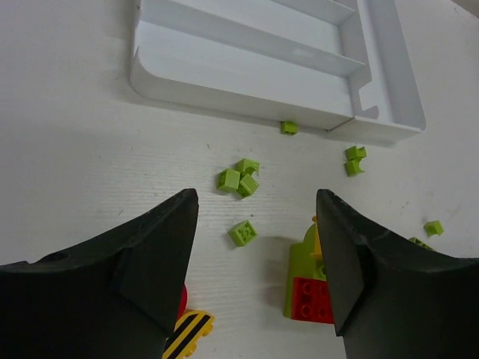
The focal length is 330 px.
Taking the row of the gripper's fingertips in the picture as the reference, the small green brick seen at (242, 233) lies below it.
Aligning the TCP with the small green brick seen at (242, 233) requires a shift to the left.
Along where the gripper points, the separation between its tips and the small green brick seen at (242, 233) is 0.044 m.
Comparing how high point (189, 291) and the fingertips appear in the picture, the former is lower.
